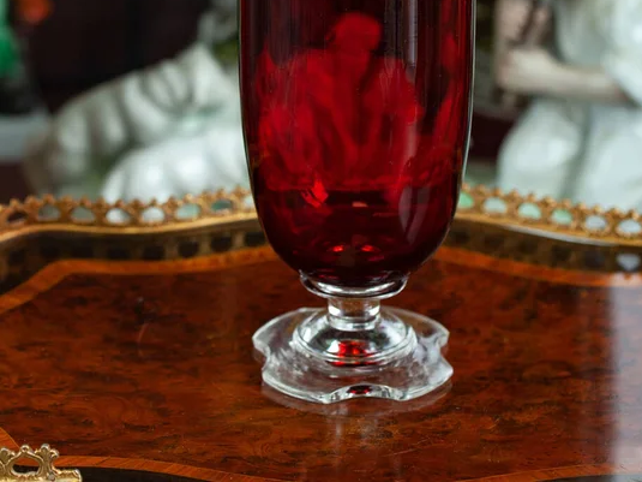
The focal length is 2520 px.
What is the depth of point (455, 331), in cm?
83.7
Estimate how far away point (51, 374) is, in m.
0.812
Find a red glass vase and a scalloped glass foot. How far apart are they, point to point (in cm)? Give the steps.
Red glass vase: pixel (357, 112), depth ~ 76.5 cm
Scalloped glass foot: pixel (352, 356), depth ~ 81.3 cm
Gap across the image ~ 7.8 cm
Depth gap = 81.3 - 76.5 = 4.8 cm
Distance = sqrt(gap across the image**2 + depth gap**2) = sqrt(7.8**2 + 4.8**2) = 9.2 cm
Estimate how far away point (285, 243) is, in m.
0.789
